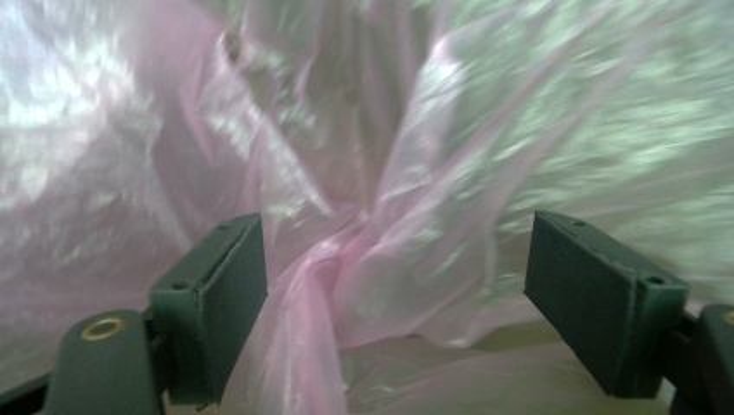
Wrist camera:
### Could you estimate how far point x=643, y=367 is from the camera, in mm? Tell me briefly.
Its depth is about 68 millimeters.

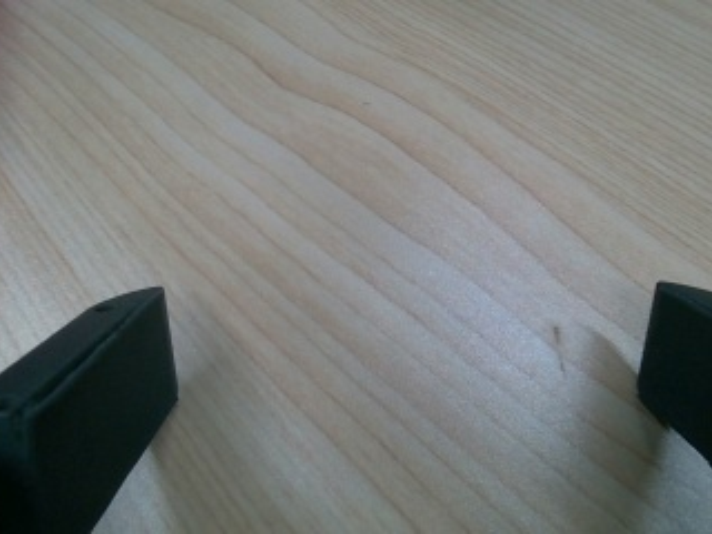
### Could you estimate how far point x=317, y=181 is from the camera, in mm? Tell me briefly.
Its depth is about 119 millimeters.

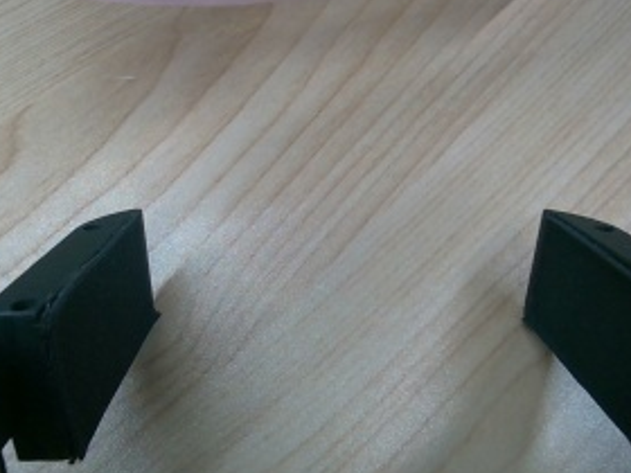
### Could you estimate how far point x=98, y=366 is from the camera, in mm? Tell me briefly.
Its depth is about 70 millimeters.

